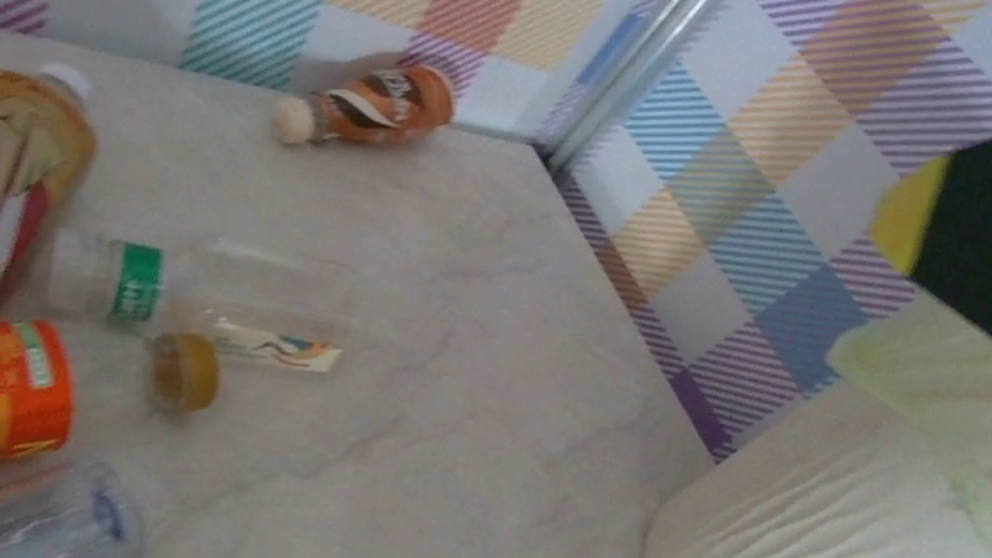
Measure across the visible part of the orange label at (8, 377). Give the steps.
True size ≈ 5.4 cm
Edges: (8, 324), (8, 456)
Apparent size = 456 - 324 = 132 px
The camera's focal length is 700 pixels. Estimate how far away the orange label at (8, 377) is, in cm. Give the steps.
Depth = focal length * true size / apparent size = 700 * 5.4 / 132 = 28.6 cm
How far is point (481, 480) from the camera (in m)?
0.47
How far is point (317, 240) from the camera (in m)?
0.50
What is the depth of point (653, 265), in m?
0.77
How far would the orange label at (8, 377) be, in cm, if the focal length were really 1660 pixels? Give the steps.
Depth = focal length * true size / apparent size = 1660 * 5.4 / 132 = 67.9 cm
